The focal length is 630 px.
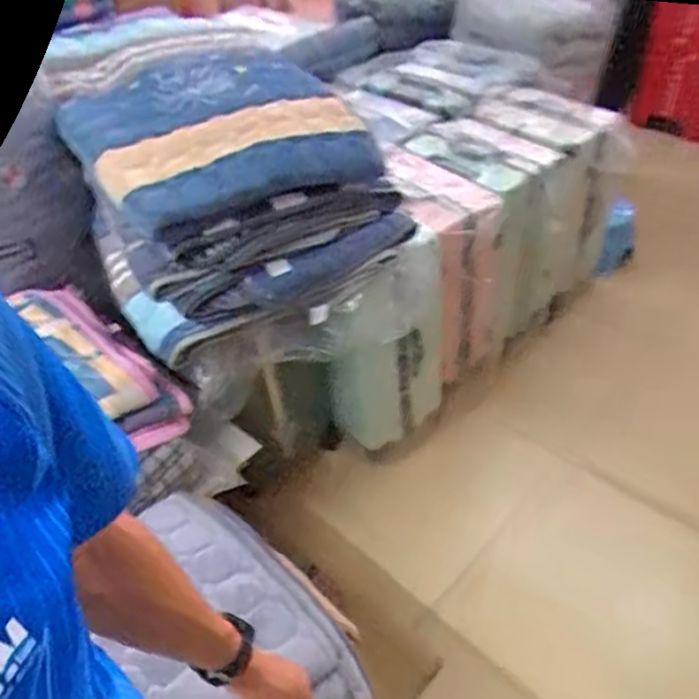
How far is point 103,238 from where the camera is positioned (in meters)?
1.372

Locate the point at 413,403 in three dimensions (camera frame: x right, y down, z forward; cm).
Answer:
(18.0, 15.2, 177.9)

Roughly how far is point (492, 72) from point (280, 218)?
161.4 centimetres

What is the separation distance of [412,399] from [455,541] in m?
0.567

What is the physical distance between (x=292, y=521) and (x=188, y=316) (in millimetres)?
688

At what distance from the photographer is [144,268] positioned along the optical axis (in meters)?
1.197

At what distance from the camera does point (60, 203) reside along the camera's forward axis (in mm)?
1391

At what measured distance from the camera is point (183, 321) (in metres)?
1.286

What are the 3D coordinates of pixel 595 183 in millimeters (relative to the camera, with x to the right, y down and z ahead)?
(767, -516, 1977)

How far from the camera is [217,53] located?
1.535 metres

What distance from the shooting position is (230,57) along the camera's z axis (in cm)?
151.4

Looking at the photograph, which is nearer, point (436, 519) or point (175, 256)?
point (175, 256)

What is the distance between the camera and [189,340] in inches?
51.62

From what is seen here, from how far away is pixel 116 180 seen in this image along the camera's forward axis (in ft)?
3.799

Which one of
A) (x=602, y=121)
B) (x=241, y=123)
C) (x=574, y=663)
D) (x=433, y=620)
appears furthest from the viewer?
(x=602, y=121)

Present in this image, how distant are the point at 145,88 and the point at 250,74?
0.798ft

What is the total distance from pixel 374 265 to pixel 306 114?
351 millimetres

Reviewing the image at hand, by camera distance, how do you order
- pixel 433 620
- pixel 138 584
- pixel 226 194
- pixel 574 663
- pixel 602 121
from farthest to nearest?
pixel 602 121 → pixel 574 663 → pixel 433 620 → pixel 226 194 → pixel 138 584

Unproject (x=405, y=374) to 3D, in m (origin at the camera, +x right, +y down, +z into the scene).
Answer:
(0.149, 0.067, 1.688)

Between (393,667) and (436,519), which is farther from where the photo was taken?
(436,519)

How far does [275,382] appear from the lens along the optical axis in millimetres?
1532

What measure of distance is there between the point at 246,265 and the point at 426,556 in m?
1.178

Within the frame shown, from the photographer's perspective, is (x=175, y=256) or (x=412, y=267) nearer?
(x=175, y=256)
